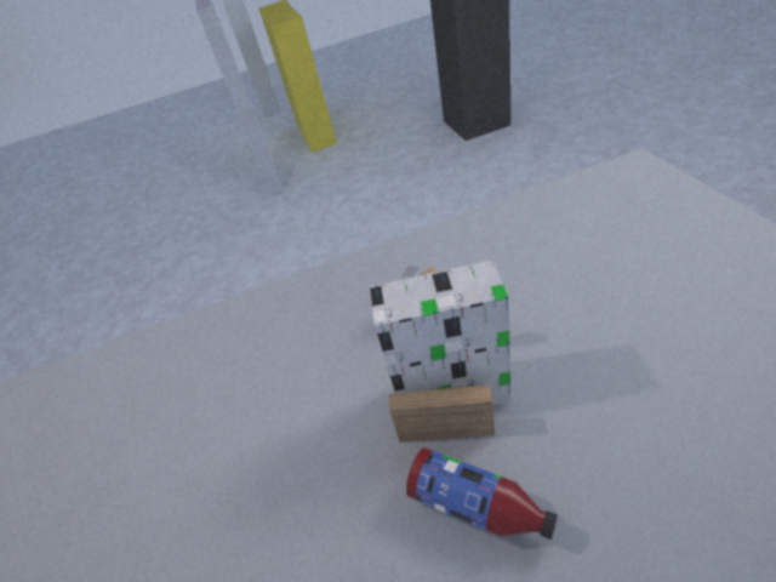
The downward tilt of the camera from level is 43 deg.
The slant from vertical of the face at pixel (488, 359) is 0 deg.
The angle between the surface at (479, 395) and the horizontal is 2 deg.
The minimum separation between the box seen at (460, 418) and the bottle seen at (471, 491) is 3.4 cm.
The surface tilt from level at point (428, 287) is 0 deg.
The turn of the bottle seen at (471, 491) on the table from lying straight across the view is 27 deg.
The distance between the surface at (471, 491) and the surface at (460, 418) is 11.0 cm.
